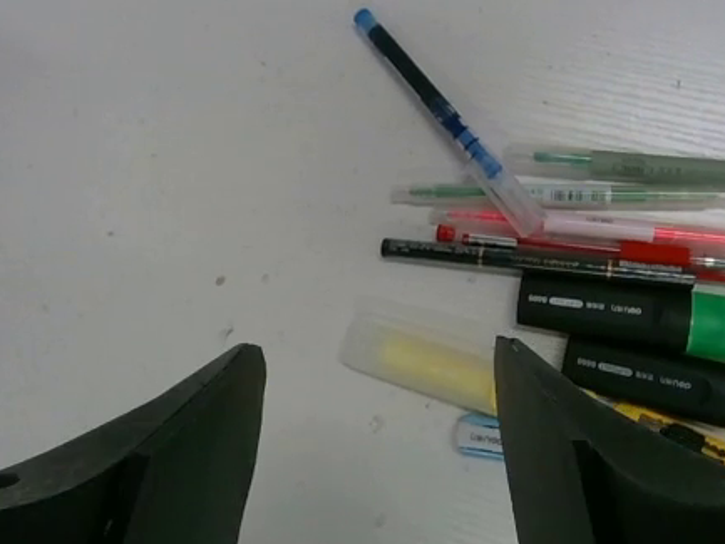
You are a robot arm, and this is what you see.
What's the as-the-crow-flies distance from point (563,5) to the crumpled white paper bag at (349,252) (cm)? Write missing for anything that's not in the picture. missing
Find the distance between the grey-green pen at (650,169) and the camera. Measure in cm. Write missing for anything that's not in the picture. 28.9 centimetres
